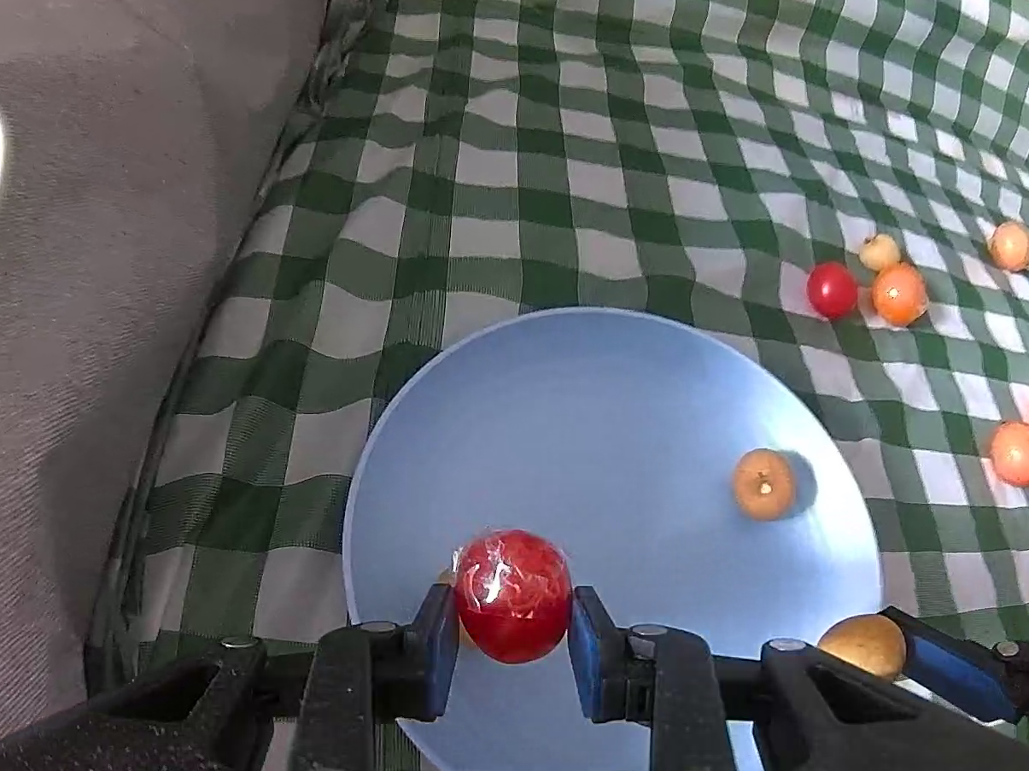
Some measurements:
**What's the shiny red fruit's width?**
approx. 0.025 m

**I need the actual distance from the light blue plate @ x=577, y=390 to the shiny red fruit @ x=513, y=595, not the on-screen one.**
approx. 0.121 m

